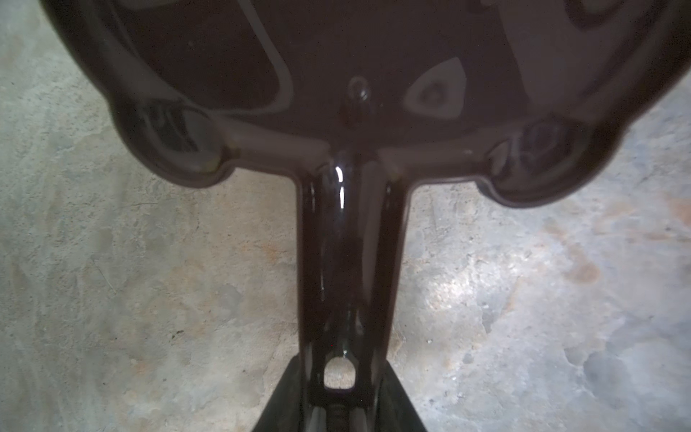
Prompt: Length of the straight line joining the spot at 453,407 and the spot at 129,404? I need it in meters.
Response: roughly 0.199 m

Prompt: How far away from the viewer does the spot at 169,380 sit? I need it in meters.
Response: Somewhere near 0.149 m.

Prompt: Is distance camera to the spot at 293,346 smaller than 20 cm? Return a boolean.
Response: True

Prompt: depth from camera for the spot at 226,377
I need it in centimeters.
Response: Roughly 14.1 cm.

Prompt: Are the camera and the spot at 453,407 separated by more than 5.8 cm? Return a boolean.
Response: True

